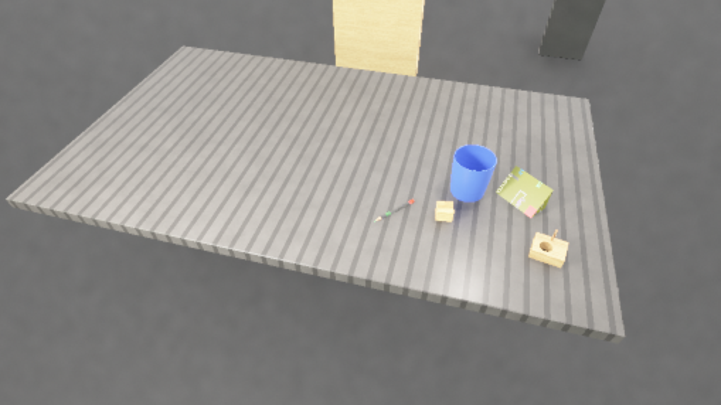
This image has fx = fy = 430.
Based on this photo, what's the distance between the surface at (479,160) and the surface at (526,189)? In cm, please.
11.9

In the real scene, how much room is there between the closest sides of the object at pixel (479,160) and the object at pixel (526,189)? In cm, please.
2.6

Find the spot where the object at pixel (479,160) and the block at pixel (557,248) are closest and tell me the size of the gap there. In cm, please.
14.4

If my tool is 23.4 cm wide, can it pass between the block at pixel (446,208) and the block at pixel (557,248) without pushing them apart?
no

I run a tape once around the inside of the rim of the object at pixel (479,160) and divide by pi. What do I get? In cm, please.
8.6

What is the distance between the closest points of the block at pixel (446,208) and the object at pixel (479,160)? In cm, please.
3.8

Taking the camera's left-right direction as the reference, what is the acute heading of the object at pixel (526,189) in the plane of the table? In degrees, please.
53

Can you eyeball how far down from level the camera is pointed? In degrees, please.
45

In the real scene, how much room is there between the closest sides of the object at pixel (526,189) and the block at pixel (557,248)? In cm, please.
6.0

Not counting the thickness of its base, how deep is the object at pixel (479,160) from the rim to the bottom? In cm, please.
9.2

